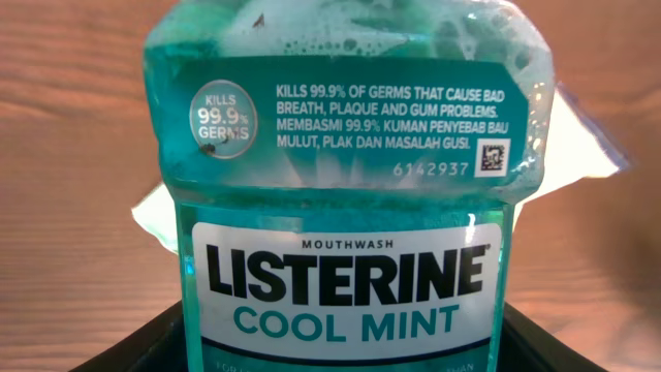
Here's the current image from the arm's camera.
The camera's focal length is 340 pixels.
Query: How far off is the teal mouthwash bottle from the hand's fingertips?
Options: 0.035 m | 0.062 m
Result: 0.062 m
